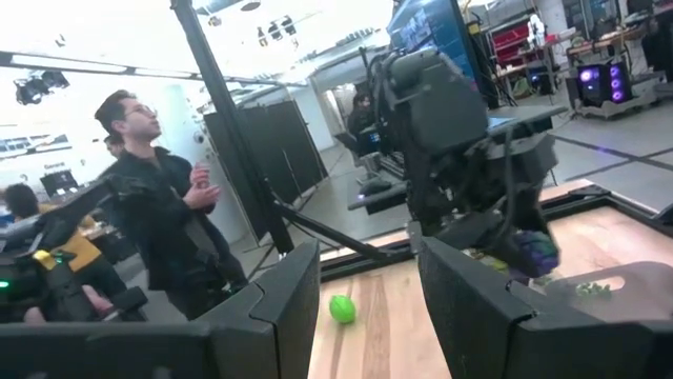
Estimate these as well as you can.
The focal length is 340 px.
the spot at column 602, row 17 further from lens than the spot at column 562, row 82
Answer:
no
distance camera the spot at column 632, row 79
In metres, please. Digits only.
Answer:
3.9
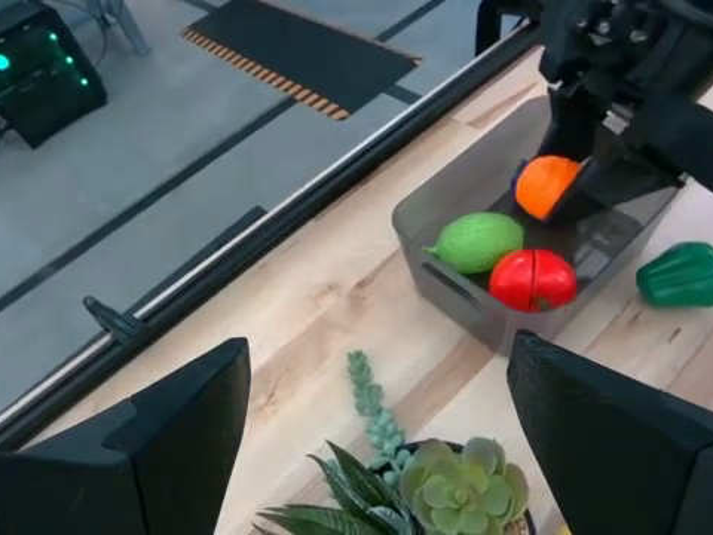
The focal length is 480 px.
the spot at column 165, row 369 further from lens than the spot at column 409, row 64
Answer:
no
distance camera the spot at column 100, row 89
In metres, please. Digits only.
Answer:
2.5
